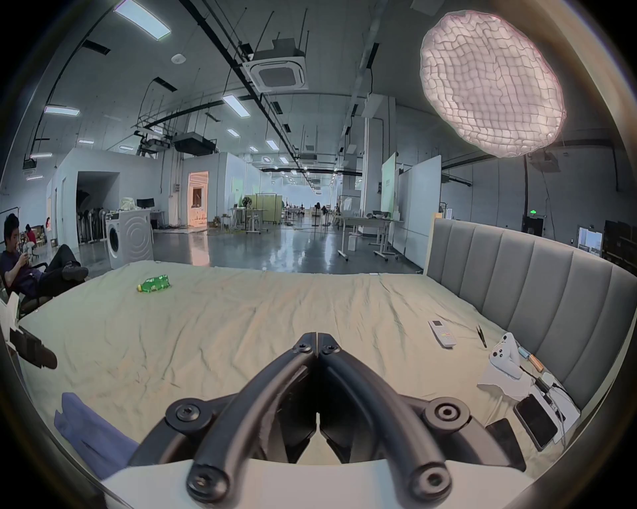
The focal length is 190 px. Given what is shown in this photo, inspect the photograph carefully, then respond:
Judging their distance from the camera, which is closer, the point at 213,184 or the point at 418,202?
the point at 418,202

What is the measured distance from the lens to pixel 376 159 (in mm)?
5294

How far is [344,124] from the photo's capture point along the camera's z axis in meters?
5.959

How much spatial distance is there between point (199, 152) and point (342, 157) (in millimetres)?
5674

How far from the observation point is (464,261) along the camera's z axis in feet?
2.254

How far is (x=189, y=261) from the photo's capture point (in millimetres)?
2678

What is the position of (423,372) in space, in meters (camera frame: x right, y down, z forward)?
(0.249, 0.280, 0.344)

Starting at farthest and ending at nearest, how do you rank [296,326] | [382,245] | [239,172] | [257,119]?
[239,172], [257,119], [382,245], [296,326]

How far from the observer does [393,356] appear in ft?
1.355

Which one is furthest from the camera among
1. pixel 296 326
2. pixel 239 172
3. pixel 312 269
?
pixel 239 172

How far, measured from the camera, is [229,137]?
6019mm

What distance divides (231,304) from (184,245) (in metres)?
4.157

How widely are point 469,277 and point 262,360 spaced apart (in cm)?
84.8

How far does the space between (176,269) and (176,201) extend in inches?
282.94

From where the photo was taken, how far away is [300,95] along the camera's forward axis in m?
4.871

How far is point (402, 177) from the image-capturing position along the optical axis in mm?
3553

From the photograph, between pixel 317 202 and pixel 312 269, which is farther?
pixel 317 202

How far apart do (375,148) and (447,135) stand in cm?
364.0

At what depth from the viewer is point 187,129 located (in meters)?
4.802

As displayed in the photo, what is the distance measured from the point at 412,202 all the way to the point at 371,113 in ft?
8.850

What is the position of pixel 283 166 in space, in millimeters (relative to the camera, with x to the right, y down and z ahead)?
(-1434, -3581, 7008)

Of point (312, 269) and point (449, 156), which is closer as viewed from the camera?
point (312, 269)

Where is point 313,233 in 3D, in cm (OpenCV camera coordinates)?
(-17.1, -64.9, 574.4)
